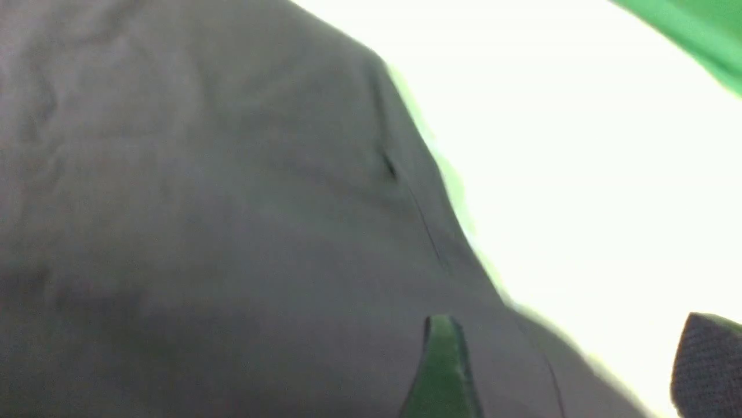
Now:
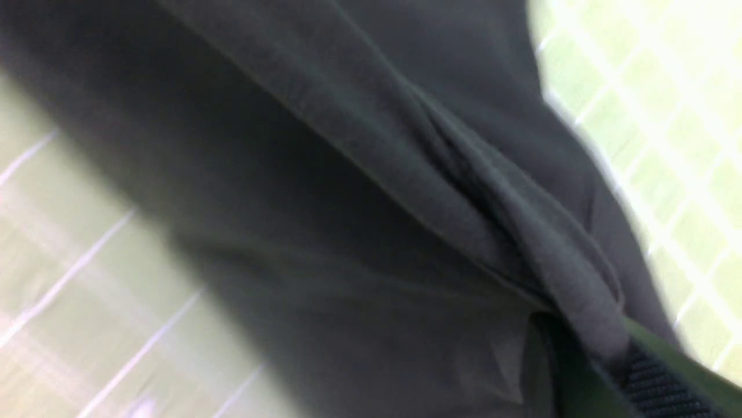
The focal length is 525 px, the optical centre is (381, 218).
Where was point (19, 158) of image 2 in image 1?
out of view
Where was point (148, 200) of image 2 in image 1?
out of view
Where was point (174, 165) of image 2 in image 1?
out of view
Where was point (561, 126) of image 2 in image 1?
[495, 314]
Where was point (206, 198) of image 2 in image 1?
out of view
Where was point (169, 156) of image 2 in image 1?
out of view
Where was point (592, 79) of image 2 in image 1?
[518, 257]
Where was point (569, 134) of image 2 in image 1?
[506, 320]
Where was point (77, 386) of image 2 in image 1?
out of view
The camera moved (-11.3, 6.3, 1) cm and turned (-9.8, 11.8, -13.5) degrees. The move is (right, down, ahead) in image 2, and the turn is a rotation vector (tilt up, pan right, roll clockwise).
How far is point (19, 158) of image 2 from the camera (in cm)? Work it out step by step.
Same point in image 1: out of view, so can't triangulate
Depth ≈ 24.2 cm
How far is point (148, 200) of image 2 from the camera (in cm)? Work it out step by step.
Same point in image 1: out of view, so can't triangulate
Depth ≈ 25.5 cm
